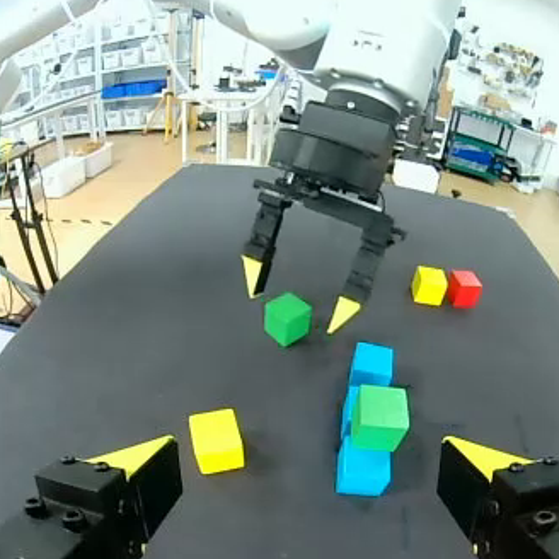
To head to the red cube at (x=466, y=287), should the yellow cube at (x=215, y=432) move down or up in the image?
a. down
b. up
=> b.
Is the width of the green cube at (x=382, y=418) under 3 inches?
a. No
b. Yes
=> b.
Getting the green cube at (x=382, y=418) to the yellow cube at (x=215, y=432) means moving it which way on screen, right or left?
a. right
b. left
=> b.
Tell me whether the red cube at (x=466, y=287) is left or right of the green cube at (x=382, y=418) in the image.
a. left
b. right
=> b.
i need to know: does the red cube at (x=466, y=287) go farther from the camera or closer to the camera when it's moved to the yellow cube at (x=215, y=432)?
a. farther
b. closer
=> b.
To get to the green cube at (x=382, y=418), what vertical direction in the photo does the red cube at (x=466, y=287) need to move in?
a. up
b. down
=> b.
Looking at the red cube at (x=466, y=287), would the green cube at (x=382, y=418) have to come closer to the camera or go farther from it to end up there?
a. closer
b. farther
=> b.
